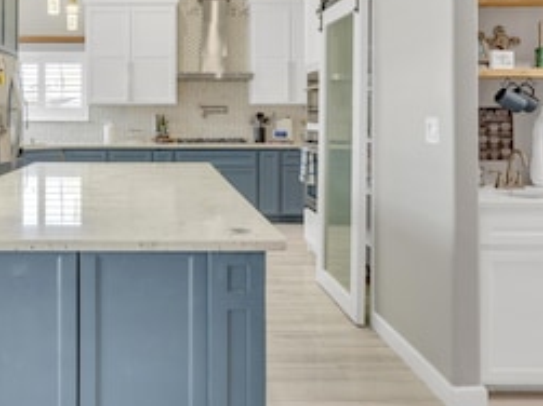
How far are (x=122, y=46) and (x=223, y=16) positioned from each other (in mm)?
1192

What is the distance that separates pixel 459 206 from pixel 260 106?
191 inches

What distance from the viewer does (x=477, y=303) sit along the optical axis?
9.81ft

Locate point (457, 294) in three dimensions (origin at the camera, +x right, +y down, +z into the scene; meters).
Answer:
(0.75, 0.36, 2.96)

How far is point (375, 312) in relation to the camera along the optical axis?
3979mm

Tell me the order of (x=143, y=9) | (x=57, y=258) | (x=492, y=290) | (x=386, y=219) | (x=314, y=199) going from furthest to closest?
1. (x=143, y=9)
2. (x=314, y=199)
3. (x=386, y=219)
4. (x=492, y=290)
5. (x=57, y=258)

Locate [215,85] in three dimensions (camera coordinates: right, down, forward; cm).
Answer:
(-67, -137, 742)

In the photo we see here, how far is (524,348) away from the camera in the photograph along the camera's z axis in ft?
10.2

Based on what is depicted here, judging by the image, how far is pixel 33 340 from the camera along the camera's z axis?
6.05 ft

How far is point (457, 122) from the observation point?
2.86m

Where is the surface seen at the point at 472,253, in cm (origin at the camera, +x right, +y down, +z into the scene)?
(82, 19, 296)

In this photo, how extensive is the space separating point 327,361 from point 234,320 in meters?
1.71

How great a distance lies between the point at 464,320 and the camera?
299cm

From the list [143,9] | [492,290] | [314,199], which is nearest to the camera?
[492,290]

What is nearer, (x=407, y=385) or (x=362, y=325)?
(x=407, y=385)

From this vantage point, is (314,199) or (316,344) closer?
(316,344)

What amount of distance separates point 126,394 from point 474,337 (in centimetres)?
166

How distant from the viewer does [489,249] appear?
9.90ft

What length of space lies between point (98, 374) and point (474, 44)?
2.02m

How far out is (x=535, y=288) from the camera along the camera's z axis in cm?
308

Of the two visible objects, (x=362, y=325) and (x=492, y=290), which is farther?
(x=362, y=325)

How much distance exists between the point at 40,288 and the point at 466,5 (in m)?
2.06

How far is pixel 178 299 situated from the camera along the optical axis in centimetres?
189
